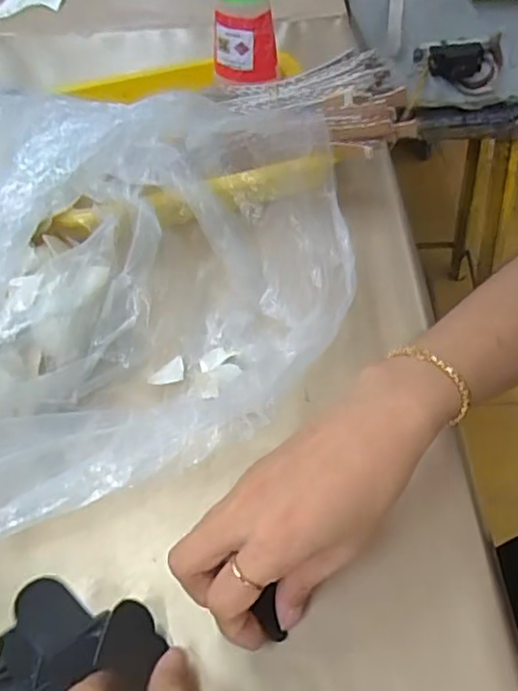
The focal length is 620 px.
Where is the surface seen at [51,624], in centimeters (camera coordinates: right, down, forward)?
(-9.5, 12.9, 29.6)

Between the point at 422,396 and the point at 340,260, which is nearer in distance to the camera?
the point at 422,396

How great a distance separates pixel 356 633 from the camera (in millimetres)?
319

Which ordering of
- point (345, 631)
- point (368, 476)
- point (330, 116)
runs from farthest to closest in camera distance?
1. point (330, 116)
2. point (345, 631)
3. point (368, 476)

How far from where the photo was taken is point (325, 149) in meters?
0.49

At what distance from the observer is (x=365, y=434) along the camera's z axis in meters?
0.29

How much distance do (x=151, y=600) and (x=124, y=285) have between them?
7.66 inches

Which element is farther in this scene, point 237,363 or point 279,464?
point 237,363

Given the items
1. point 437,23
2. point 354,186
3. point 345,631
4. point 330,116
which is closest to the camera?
point 345,631

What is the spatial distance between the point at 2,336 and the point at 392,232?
0.29m

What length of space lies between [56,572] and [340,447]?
0.18 metres

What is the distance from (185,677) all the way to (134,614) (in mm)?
42

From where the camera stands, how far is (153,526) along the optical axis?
1.191 ft

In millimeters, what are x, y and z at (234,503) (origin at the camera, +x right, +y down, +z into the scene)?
(-11, 75, 298)

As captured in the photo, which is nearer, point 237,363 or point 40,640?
point 40,640

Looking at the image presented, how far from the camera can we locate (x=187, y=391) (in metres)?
0.42

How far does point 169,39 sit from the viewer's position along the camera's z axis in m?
0.74

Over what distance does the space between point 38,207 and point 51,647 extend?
0.20m

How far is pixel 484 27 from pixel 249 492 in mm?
771

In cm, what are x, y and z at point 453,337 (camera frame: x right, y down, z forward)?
(10.5, -0.4, 33.0)

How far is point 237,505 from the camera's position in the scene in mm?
297

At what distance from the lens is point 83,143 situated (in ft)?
1.03

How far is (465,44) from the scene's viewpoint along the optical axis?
2.761 ft
